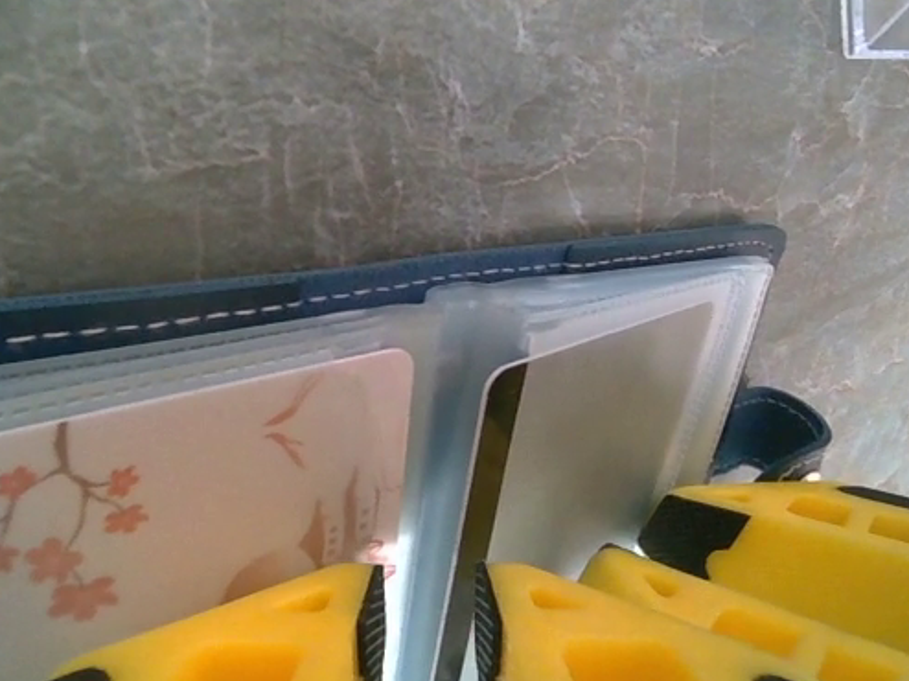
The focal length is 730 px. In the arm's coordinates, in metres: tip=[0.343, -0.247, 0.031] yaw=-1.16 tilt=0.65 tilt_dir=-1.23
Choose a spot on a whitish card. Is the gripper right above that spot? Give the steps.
Whitish card: pixel (135, 508)
Where the gripper would land: (388, 553)
Error right in the picture ~ -0.030 m
Error up in the picture ~ 0.024 m
Picture right, in the arm's axes = (cos(yaw), sin(yaw)) = (cos(-1.16), sin(-1.16)) = (0.399, -0.917)
Picture up, in the arm's axes = (-sin(yaw), cos(yaw)) = (0.917, 0.399)
Move = error right * picture right + error up * picture up = -0.030 * (0.399, -0.917) + 0.024 * (0.917, 0.399) = (0.010, 0.037) m
Goal = tip + move = (0.343, -0.247) + (0.010, 0.037) = (0.353, -0.210) m
Distance to move = sqrt(0.010**2 + 0.037**2) = 0.038 m
Lined up (within 0.02 m)? 0.038 >= 0.02, so no
